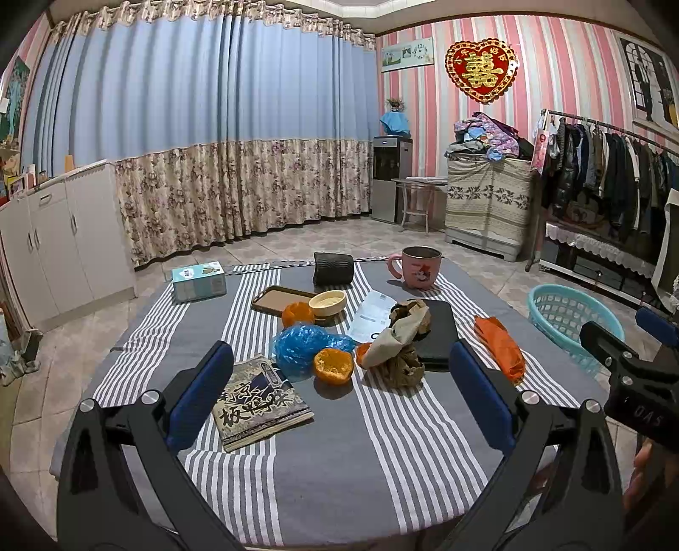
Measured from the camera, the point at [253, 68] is 1.83 meters away.
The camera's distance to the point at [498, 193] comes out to 1.81 meters.
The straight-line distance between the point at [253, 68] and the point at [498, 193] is 2.47 meters.
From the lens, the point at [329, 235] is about 2.54 meters away.
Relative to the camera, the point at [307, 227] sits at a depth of 2.80 meters.
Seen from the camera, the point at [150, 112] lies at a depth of 1.43 meters.
